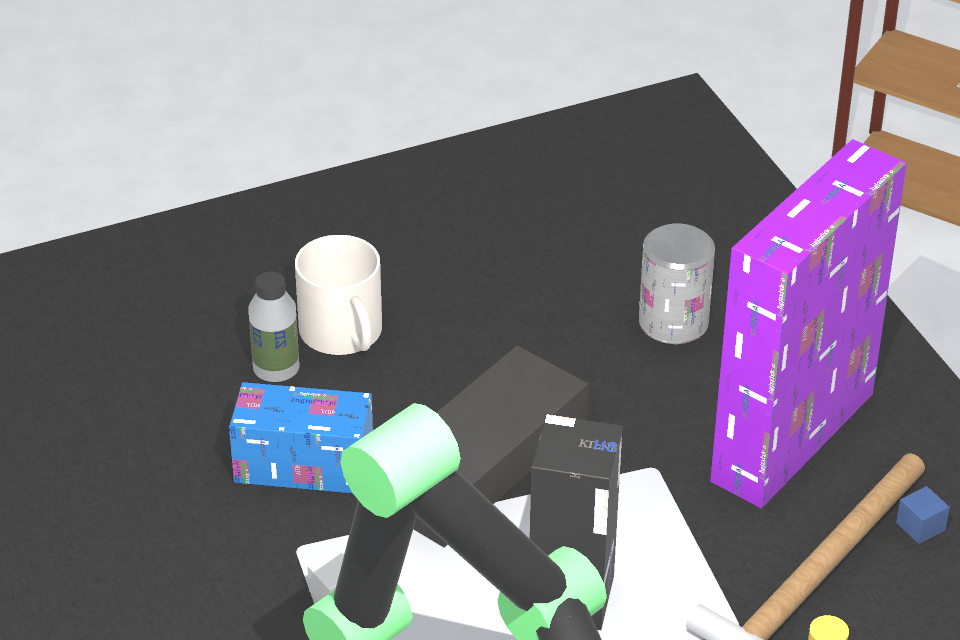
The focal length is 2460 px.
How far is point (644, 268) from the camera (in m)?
2.549
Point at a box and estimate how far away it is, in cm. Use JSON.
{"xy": [296, 435], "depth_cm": 237.9}
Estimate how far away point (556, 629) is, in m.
2.051
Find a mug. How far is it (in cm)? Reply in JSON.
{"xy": [339, 294], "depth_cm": 252.1}
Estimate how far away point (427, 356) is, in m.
2.574
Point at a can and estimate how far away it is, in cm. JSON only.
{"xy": [676, 283], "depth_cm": 252.8}
